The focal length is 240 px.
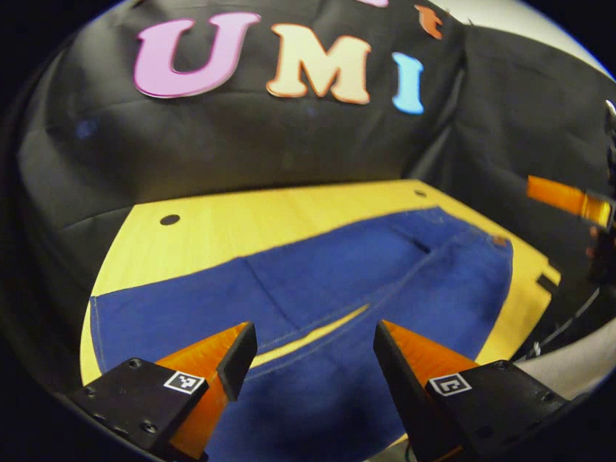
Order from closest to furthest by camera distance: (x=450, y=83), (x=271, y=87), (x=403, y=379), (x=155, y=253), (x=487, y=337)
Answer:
(x=403, y=379), (x=487, y=337), (x=155, y=253), (x=271, y=87), (x=450, y=83)

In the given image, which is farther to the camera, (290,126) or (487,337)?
(290,126)

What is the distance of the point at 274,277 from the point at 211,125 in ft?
1.540

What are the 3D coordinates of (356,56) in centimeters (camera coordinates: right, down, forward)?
(13.7, -59.7, 50.4)

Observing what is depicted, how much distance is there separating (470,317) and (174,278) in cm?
45.8

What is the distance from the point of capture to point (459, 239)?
463mm

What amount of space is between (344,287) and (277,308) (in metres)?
0.108

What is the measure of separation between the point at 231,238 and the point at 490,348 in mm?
500

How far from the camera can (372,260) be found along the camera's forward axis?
400 millimetres

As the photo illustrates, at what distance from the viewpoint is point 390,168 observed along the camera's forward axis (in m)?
0.794

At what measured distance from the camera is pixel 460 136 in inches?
29.51

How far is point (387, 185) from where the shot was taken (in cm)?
85.0

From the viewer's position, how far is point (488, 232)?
0.530m

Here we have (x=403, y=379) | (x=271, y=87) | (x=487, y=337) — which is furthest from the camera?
(x=271, y=87)

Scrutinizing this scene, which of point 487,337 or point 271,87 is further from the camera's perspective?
point 271,87

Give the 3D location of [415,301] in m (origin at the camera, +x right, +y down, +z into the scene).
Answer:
(0.158, 0.118, 0.306)

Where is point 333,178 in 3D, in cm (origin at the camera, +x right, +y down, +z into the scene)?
(8.4, -19.6, 74.3)

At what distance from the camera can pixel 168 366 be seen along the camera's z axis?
0.239 feet

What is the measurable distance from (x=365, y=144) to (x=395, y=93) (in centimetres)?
24.5

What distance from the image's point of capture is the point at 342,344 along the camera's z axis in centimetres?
24.4

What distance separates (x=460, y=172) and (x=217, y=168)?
2.995ft

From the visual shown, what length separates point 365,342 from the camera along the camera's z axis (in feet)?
0.806

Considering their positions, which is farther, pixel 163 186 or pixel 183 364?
pixel 163 186
